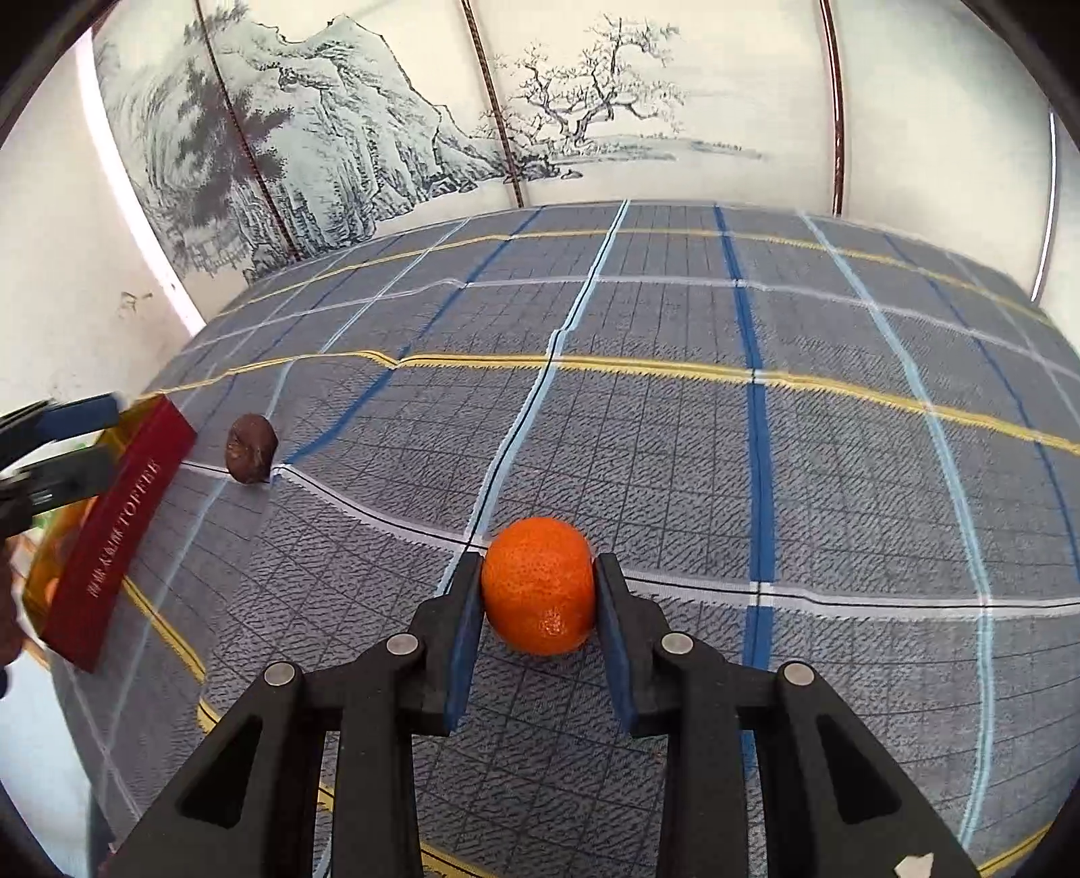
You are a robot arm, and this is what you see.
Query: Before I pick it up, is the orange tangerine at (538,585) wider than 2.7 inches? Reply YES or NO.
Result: NO
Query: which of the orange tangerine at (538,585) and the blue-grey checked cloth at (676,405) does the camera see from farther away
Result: Probably the blue-grey checked cloth.
